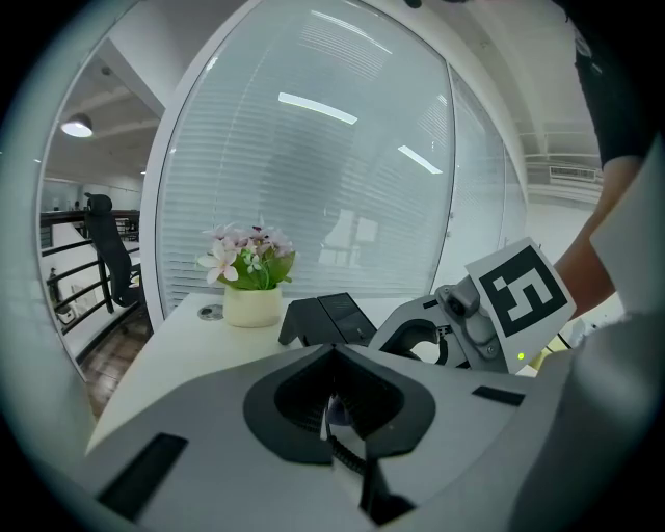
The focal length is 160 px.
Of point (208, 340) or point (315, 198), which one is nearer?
point (208, 340)

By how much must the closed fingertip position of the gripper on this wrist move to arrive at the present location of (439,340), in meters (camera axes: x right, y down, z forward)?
(0.097, 0.019, 0.020)

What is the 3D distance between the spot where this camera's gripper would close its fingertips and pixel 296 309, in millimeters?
107

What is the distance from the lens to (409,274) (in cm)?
63.5

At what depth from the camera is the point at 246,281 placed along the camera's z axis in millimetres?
260

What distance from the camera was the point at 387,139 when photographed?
444 mm

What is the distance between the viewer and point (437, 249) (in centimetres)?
66.3

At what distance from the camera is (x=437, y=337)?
0.433ft

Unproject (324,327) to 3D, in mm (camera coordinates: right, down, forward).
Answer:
(-11, 80, 198)

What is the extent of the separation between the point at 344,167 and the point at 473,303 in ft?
1.547

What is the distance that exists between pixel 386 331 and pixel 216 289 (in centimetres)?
41.7

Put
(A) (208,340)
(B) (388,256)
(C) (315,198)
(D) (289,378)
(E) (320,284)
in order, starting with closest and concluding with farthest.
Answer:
(D) (289,378), (A) (208,340), (C) (315,198), (E) (320,284), (B) (388,256)

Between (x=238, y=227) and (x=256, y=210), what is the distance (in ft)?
0.212

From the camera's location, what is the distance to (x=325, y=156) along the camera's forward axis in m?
0.399

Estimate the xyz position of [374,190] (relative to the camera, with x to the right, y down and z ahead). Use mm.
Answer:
(138, -254, 481)

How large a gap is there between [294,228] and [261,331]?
11.11 inches

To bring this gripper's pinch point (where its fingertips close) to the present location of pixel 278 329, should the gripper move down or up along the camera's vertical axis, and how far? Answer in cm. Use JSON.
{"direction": "down", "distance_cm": 7.1}

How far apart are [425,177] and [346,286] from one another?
0.550 meters

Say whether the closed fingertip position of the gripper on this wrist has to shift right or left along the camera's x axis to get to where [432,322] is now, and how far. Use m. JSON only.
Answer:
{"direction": "right", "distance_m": 0.091}

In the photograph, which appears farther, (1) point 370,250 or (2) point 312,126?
(1) point 370,250

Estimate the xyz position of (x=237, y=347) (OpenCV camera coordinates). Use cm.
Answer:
(-15.8, 13.3, 21.9)

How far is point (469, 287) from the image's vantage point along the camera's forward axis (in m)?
0.108

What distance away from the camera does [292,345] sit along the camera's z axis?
25.5cm

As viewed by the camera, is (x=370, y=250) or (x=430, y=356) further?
(x=370, y=250)

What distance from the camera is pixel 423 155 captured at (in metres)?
0.510

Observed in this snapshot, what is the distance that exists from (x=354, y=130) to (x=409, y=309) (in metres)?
0.538

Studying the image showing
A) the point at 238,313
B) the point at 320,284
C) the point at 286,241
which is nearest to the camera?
the point at 238,313
